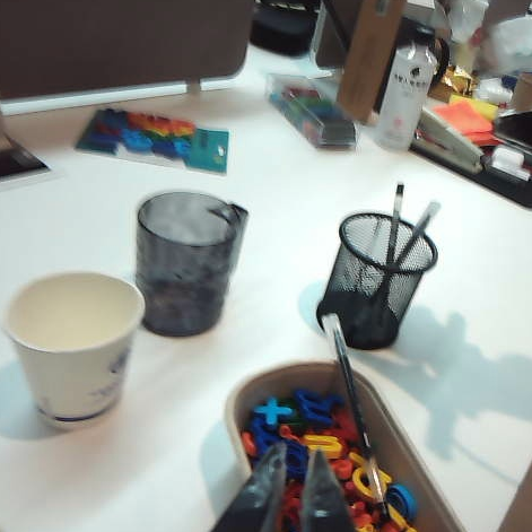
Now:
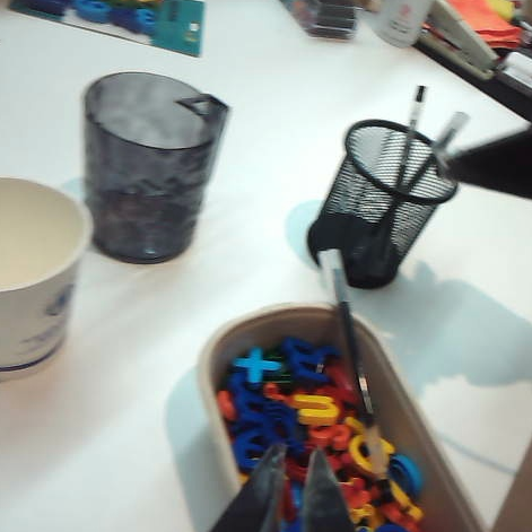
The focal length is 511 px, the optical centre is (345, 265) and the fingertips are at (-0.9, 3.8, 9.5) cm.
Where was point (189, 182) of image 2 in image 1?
[217, 270]
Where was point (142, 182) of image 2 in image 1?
[181, 271]
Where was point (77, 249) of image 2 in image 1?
[134, 320]
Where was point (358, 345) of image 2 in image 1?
[356, 391]
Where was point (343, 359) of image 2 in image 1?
[346, 405]
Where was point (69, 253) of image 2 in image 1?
[128, 323]
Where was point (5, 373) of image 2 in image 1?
[73, 423]
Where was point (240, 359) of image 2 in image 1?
[259, 407]
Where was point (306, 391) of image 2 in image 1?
[315, 432]
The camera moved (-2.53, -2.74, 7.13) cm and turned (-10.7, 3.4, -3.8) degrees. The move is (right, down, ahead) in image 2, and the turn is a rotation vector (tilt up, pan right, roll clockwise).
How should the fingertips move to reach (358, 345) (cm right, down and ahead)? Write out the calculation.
In image 1: (356, 391)
Lens distortion: small
Without the rotation = (356, 391) rotated by (10.7, -3.4, 3.8) degrees = (321, 293)
Shift in y = 293 - 345 = -52 px
Pixels from centre = 293 - 265 = 28 px
Depth = (focal length · move down - pixels from centre · move ahead) / shift = (511 · (-2.74) - 28 · 7.13) / (-52) = (-1400.14 - 199.64) / (-52) = -1599.78 / (-52) = 30.8 cm
Right of the camera = (x - centre x) · depth / focal length = (358 - 345) · 30.8 / 511 = 0.8 cm
Down from the camera = (y - centre y) · depth / focal length = (345 - 265) · 30.8 / 511 = 4.8 cm
Offset = (right, down, depth) - fingertips = (0.8, 4.8, 30.8) - (-0.9, 3.8, 9.5) = (1.7, 1.0, 21.3) cm
Would closing now pinch that exact spot? no
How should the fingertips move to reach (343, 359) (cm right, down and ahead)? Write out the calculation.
In image 1: (346, 405)
Lens distortion: small
Without the rotation = (346, 405) rotated by (10.7, -3.4, 3.8) degrees = (310, 305)
Shift in y = 305 - 359 = -54 px
Pixels from centre = 305 - 265 = 40 px
Depth = (focal length · move down - pixels from centre · move ahead) / shift = (511 · (-2.74) - 40 · 7.13) / (-54) = (-1400.14 - 285.2) / (-54) = -1685.34 / (-54) = 31.2 cm
Right of the camera = (x - centre x) · depth / focal length = (343 - 345) · 31.2 / 511 = -0.1 cm
Down from the camera = (y - centre y) · depth / focal length = (359 - 265) · 31.2 / 511 = 5.7 cm
Offset = (right, down, depth) - fingertips = (-0.1, 5.7, 31.2) - (-0.9, 3.8, 9.5) = (0.8, 1.9, 21.7) cm
Would closing now pinch that exact spot? no
